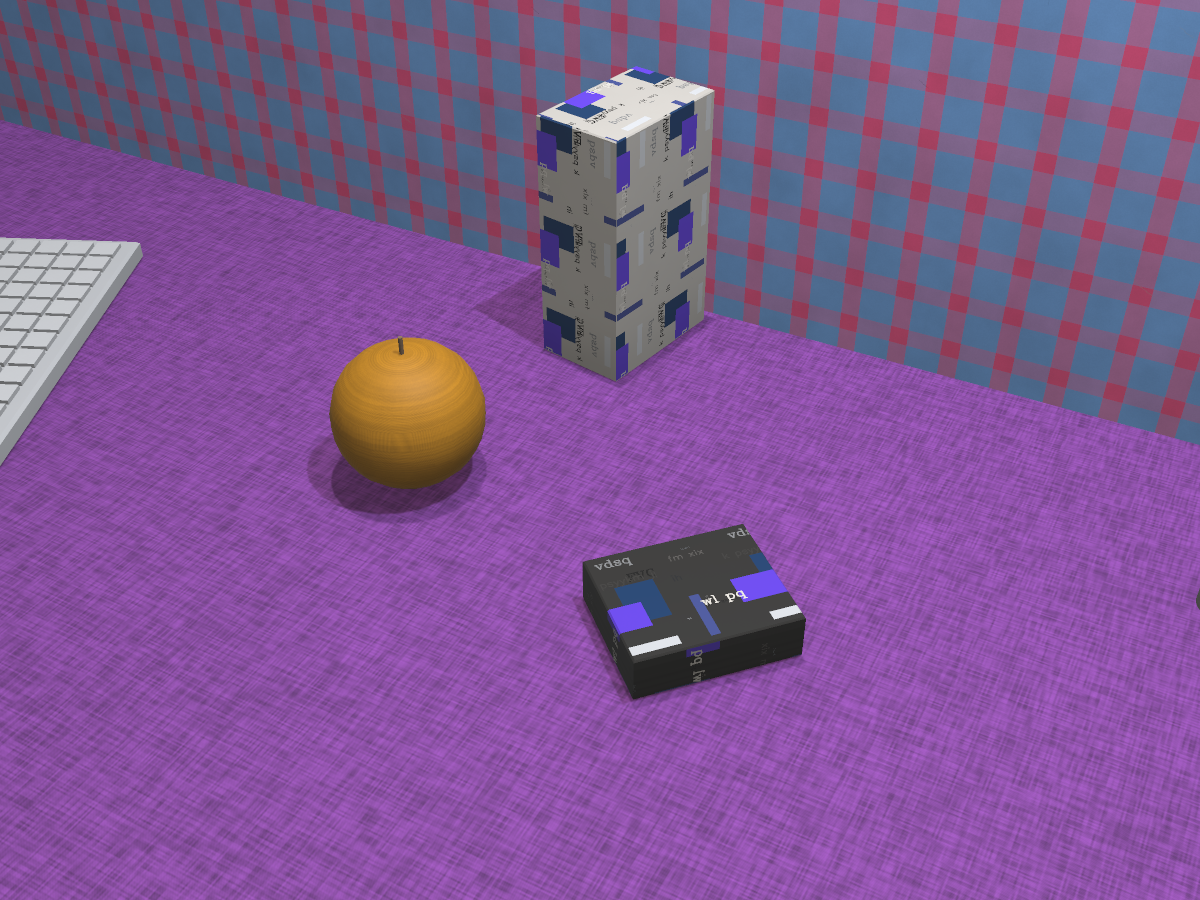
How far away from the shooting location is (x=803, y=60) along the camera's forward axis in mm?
960

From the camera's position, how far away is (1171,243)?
2.972 ft

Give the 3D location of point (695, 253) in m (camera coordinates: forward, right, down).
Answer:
(0.857, 0.059, -0.122)

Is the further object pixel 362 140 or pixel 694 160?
pixel 362 140

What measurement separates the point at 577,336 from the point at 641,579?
0.739 feet

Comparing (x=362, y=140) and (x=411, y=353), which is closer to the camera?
(x=411, y=353)

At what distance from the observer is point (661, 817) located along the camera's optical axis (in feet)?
1.919

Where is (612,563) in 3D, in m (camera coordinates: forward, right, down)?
(0.674, 0.006, 0.055)

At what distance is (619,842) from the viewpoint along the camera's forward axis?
0.575 m

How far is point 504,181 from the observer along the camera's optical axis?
1147 mm

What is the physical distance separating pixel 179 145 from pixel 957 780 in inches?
39.49

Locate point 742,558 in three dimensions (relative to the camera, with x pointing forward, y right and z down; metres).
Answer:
(0.676, 0.070, 0.053)

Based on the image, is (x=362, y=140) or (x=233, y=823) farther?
(x=362, y=140)

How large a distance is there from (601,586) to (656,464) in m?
0.133

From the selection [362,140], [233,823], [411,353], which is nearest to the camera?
[233,823]

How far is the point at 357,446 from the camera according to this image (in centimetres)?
72.1

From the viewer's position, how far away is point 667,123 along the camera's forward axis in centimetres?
77.7

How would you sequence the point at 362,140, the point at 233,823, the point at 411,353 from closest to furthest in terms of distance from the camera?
the point at 233,823, the point at 411,353, the point at 362,140

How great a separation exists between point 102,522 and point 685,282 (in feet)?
1.217

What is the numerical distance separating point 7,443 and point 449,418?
0.266m

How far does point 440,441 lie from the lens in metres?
0.719

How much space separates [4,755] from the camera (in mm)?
613

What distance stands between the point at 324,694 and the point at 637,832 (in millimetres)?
163
